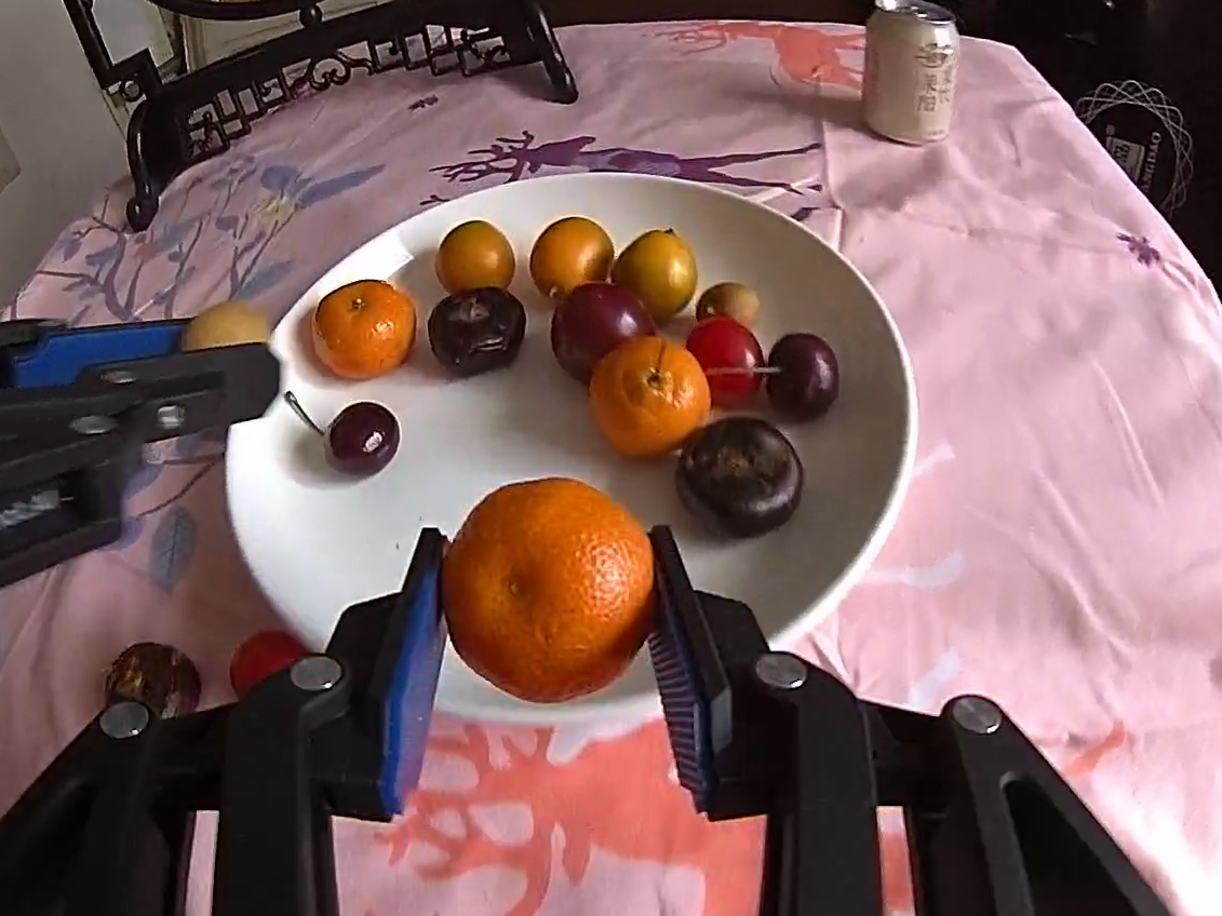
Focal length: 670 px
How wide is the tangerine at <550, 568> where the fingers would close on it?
0.034m.

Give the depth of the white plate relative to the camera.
0.225m.

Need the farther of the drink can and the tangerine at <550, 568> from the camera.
The drink can.

